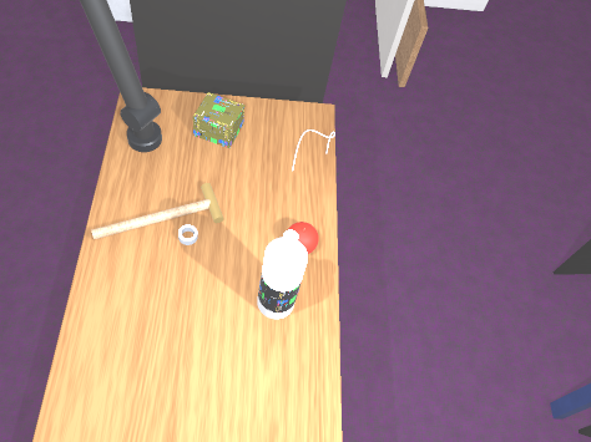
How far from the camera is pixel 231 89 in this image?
2.006 m

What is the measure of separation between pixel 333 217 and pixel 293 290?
0.340m

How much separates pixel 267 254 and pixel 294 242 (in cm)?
8.4

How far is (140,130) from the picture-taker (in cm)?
142.9

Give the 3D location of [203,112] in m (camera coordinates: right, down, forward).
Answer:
(-0.247, -0.292, 1.509)

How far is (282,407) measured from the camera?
1212mm

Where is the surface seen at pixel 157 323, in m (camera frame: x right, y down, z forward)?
(-0.314, 0.233, 1.274)

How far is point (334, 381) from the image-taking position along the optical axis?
125.7cm

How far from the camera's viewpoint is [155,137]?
1504 millimetres

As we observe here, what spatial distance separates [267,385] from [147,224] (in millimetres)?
490

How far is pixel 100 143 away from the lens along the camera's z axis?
259.5 cm

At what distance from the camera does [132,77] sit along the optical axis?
1349mm

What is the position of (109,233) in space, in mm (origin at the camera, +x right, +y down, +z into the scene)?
(-455, 31, 1356)

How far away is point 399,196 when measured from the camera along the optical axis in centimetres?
264.3

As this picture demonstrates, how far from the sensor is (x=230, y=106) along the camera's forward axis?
1.531 meters

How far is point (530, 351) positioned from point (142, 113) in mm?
1786

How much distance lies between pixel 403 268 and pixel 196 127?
125.5cm
